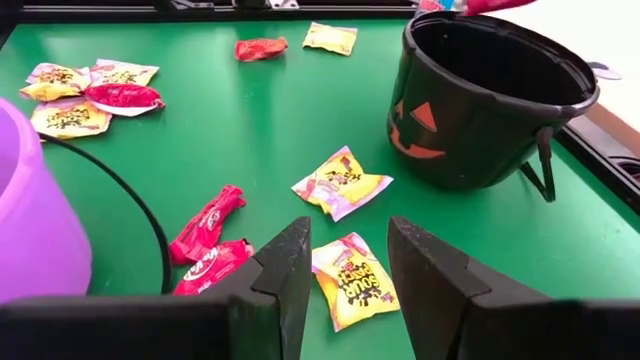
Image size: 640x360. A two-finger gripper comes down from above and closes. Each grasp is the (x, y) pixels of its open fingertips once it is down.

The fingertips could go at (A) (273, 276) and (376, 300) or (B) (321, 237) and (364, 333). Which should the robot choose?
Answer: B

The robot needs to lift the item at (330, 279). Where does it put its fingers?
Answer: [[305, 256], [401, 312]]

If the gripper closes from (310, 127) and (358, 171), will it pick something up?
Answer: No

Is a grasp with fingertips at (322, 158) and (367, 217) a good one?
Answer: Yes

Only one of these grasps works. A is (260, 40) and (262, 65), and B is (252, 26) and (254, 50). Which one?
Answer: A

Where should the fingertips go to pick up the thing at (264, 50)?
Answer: [[232, 52], [290, 51]]

